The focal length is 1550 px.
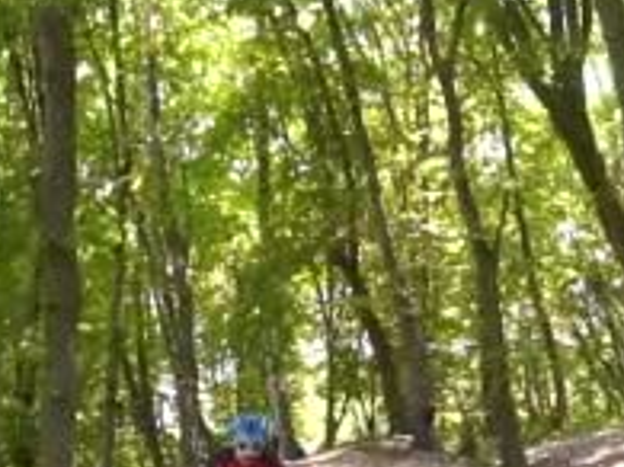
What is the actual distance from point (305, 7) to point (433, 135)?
3.37 meters

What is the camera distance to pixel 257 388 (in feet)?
129

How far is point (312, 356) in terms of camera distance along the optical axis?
45.9m

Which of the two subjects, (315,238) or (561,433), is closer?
(315,238)

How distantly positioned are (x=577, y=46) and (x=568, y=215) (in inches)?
793

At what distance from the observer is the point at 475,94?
2917cm

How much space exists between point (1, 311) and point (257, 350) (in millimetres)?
9920

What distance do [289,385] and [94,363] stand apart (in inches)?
642

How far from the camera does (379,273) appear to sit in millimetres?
27623

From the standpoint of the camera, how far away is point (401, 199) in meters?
27.8

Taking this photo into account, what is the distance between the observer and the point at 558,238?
40271 mm

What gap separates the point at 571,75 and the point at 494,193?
12.6 meters

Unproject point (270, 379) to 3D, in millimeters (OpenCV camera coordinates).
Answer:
(-889, 3122, 33164)

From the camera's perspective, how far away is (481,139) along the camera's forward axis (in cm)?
3210

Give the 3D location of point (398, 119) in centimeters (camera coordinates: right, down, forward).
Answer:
(165, -215, 2972)

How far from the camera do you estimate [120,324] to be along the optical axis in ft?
86.8

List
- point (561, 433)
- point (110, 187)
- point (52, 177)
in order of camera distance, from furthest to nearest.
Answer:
point (561, 433), point (110, 187), point (52, 177)

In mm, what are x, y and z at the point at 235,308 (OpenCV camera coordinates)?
(-1509, 1489, 30642)

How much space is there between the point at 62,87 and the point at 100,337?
1407 centimetres

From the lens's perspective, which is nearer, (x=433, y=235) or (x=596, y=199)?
(x=596, y=199)

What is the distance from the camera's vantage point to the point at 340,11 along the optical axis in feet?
89.4

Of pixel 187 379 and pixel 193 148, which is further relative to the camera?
pixel 193 148

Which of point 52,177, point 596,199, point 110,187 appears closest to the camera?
point 52,177
